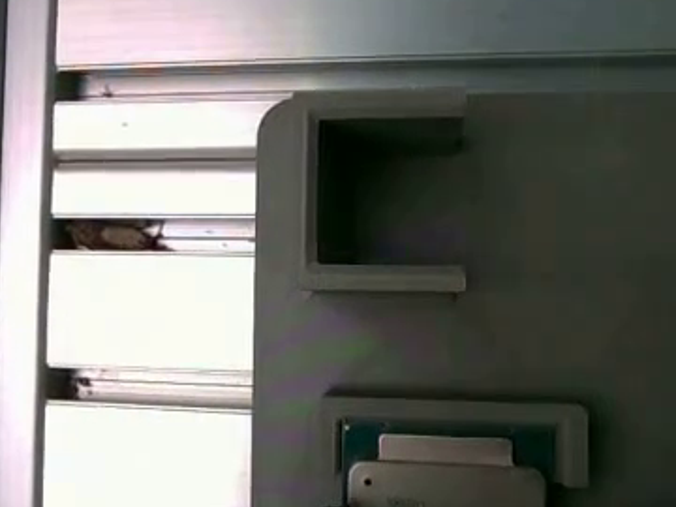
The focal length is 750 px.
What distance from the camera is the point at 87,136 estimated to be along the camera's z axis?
7.77 inches

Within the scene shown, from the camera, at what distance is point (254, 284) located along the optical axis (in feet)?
0.595

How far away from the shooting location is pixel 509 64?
0.187 m

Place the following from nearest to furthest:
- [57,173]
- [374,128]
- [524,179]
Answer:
[374,128] → [524,179] → [57,173]

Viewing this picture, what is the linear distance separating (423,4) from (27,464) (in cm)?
15.9

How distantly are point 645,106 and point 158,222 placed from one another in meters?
0.122

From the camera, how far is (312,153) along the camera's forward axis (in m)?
0.147

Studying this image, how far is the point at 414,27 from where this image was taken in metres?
0.190

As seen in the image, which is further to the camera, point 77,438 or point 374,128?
point 77,438

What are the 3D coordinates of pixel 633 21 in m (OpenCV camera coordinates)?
(0.071, -0.056, 0.185)

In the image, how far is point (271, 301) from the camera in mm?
181

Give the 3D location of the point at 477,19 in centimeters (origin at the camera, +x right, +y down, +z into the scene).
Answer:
(3.5, -5.8, 18.8)

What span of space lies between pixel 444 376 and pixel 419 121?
2.41 inches

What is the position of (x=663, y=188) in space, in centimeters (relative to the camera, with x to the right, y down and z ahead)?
(7.4, -1.5, 17.4)

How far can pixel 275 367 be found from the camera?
18.0 centimetres

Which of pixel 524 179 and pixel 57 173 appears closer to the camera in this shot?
pixel 524 179

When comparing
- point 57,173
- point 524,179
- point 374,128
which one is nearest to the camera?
point 374,128

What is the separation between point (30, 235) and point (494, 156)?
12.2cm

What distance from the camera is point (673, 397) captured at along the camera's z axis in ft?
0.561

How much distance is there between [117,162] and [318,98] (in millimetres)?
72

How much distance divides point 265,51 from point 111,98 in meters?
0.044

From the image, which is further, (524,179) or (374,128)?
(524,179)

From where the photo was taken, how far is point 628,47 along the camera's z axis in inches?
7.27
